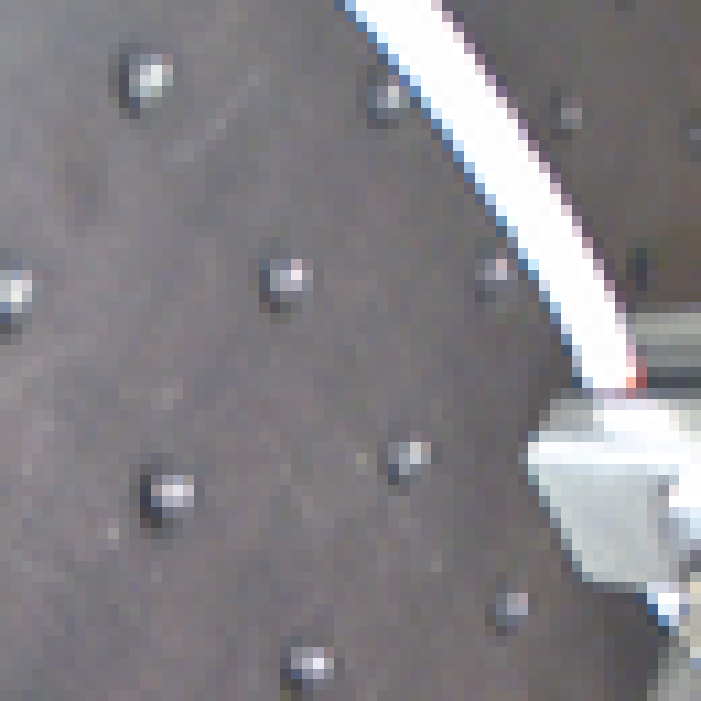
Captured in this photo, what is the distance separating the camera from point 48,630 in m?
0.114

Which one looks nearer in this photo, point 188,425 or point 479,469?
point 188,425

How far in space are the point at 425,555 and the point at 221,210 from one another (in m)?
0.044

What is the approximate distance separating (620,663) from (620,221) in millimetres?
52

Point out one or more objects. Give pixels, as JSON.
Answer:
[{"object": "cable", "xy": [393, 48]}]

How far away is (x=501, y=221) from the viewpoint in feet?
0.517

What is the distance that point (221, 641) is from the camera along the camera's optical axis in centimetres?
12.7

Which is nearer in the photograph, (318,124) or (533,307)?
(318,124)

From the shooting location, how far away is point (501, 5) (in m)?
0.161

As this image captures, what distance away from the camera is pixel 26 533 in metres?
0.114

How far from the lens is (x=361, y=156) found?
0.470 ft

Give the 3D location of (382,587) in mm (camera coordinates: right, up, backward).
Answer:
(4, -23, -142)

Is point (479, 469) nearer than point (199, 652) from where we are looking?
No

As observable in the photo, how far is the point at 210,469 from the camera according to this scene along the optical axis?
0.127 meters

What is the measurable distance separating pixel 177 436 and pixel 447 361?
0.042 m

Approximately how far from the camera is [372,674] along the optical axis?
0.461 ft

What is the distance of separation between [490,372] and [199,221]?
4.7cm

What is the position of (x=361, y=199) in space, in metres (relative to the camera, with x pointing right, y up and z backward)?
(0.001, 0.014, -0.143)
